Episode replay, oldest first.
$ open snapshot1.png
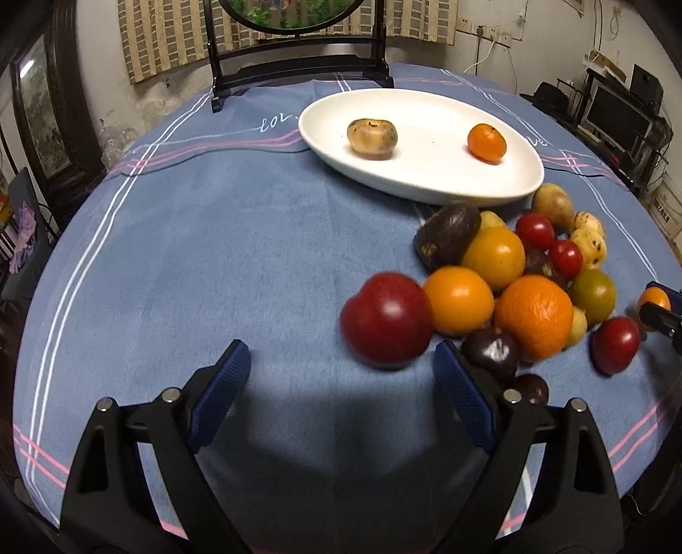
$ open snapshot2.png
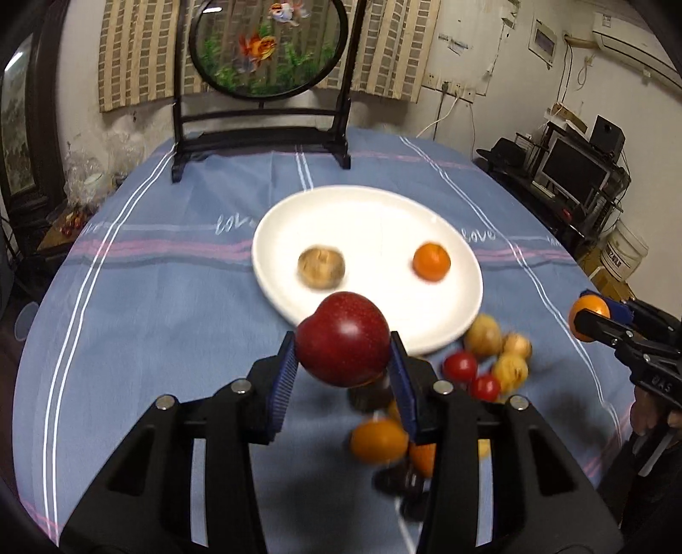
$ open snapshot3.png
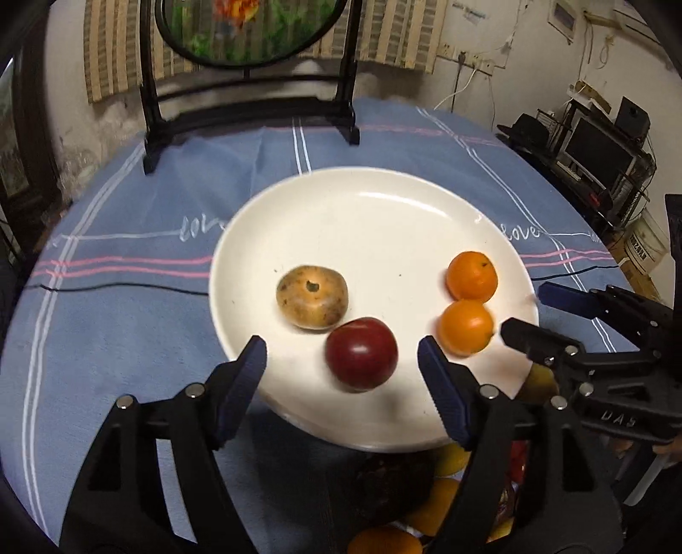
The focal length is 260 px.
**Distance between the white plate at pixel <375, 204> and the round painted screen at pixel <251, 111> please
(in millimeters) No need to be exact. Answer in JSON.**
{"estimate_mm": 291}

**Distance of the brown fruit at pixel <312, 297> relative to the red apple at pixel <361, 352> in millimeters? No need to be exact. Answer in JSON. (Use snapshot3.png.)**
{"estimate_mm": 47}

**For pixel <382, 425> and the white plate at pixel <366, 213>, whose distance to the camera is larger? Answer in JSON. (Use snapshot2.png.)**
{"estimate": "white plate at pixel <366, 213>"}

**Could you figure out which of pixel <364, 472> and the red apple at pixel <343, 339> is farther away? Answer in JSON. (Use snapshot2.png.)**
{"estimate": "pixel <364, 472>"}

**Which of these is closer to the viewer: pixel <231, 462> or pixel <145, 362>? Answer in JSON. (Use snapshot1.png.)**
{"estimate": "pixel <231, 462>"}

